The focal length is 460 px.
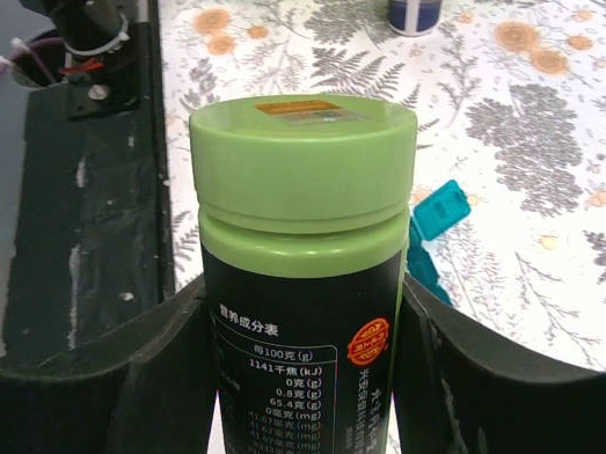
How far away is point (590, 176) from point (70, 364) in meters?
0.37

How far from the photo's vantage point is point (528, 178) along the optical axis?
343 mm

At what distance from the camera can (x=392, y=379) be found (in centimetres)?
11.8

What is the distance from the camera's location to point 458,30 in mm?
424

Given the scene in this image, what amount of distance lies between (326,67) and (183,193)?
0.581 ft

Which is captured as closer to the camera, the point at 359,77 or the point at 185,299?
the point at 185,299

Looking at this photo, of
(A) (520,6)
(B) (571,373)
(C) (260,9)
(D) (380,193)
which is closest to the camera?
(B) (571,373)

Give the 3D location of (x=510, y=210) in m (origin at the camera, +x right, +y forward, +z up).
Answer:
(0.154, 0.333, 0.012)

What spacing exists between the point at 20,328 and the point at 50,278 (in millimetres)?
41

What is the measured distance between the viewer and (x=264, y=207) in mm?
82

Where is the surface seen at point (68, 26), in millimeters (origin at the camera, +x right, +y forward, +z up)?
(-216, 416, 186)

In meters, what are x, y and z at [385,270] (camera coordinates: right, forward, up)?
(0.017, 0.095, -0.009)

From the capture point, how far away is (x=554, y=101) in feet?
1.23

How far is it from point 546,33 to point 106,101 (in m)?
0.42

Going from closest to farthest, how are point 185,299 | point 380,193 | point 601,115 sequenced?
point 380,193
point 185,299
point 601,115

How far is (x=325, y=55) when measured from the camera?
430 millimetres

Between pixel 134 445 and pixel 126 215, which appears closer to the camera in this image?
pixel 134 445

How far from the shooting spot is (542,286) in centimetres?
30.5

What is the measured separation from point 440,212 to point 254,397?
22.6cm

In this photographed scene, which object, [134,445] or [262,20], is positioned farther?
[262,20]

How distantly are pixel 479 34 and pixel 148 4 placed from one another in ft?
1.15

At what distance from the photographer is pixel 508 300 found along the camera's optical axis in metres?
0.30

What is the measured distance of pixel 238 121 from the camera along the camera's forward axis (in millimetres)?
89
